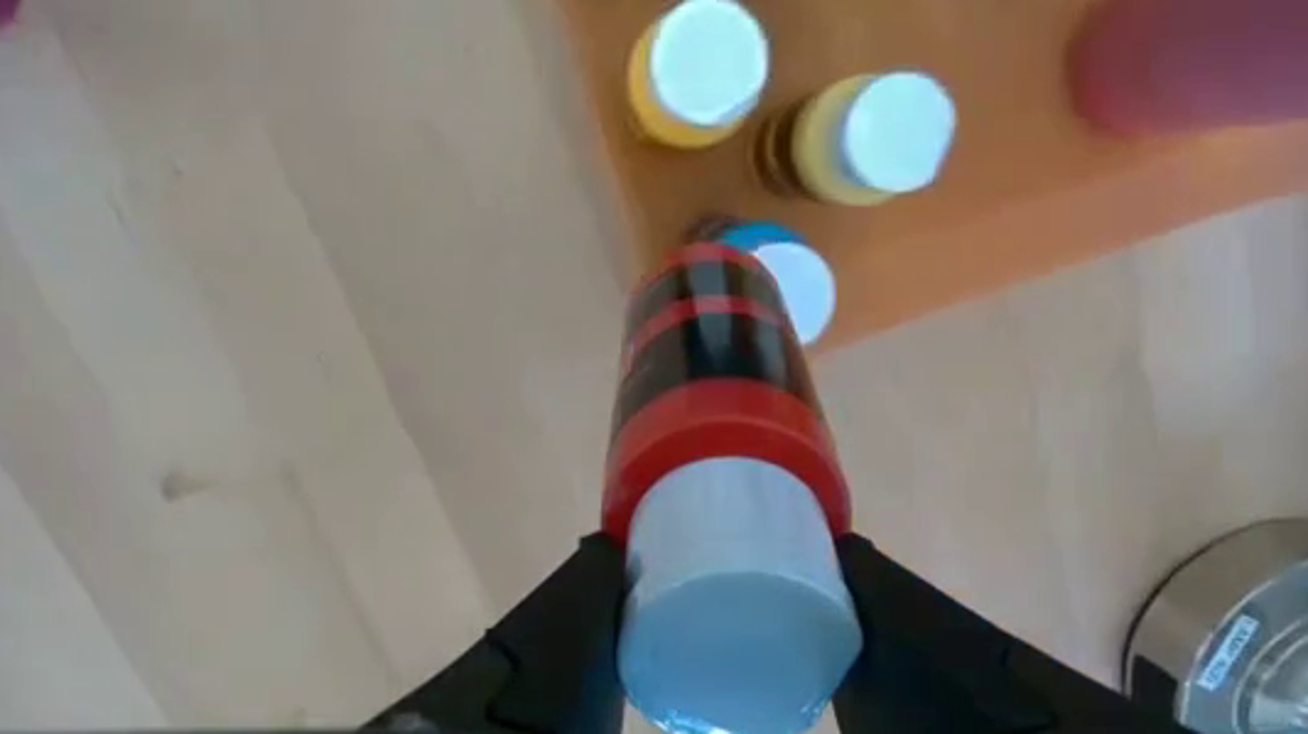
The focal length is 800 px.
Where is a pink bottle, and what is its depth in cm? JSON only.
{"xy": [1186, 65], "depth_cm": 23.2}
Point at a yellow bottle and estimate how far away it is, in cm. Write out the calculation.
Position in the image: (852, 146)
Endpoints: (837, 85), (876, 201)
Span in the image = sqrt((876 - 837)^2 + (201 - 85)^2) = 122 px
Real span ≈ 3.1 cm
Distance from the camera = focal length * real span / span in the image = 800 * 3.1 / 122 = 20.3 cm
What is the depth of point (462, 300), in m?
0.289
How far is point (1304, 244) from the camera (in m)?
0.311
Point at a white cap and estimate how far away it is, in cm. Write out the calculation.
Position in the image: (712, 45)
Endpoints: (649, 63), (766, 63)
Span in the image = 766 - 649 = 117 px
Real span ≈ 2.7 cm
Distance from the camera = focal length * real span / span in the image = 800 * 2.7 / 117 = 18.5 cm
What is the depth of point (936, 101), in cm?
18.7
